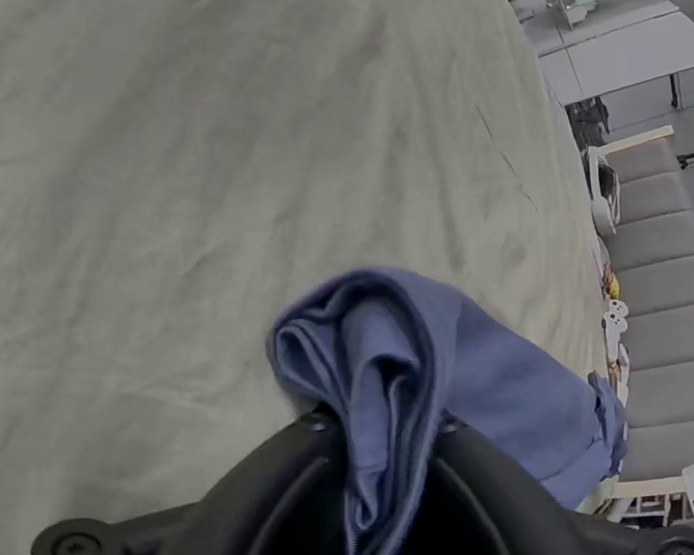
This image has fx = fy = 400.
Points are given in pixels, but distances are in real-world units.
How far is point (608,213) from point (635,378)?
0.480 m
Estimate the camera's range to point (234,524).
0.060 m
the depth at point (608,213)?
0.957 m
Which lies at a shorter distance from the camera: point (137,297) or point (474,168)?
point (137,297)
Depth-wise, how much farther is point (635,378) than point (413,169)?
0.706 m
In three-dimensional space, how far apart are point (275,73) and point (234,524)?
0.124 m
